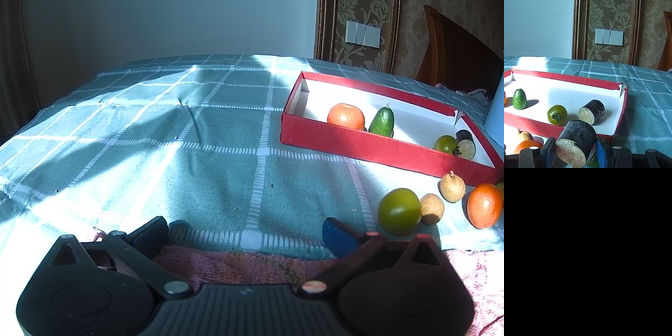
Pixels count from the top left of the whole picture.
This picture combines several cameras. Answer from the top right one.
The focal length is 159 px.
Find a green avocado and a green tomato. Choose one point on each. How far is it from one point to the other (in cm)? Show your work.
Green avocado: pixel (519, 99), depth ≈ 29.3 cm
Green tomato: pixel (557, 115), depth ≈ 24.6 cm
Difference across the image ≈ 8.2 cm
Depth difference = 29.3 - 24.6 = 4.7 cm
Straight-line distance = √(difference across the image² + depth difference²) = √(8.2² + 4.7²) = 9.5 cm
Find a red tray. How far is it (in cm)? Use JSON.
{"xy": [543, 123], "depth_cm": 21.6}
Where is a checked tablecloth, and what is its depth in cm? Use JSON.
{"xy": [661, 131], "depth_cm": 25.9}
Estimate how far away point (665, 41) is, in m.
0.96
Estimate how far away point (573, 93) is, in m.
0.37
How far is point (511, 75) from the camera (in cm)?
43.1
